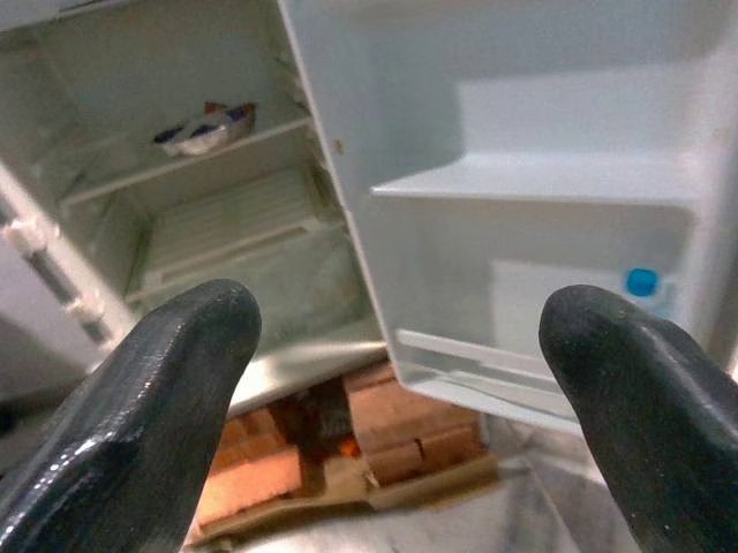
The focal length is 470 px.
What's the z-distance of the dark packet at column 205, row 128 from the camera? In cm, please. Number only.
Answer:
69.4
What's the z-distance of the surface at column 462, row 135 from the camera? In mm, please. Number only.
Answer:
471
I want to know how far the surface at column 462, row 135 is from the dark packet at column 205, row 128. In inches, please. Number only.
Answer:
16.3
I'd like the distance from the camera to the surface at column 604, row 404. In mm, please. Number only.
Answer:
82
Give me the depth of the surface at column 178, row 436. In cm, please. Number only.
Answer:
6.8
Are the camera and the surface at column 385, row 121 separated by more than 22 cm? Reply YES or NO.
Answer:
YES
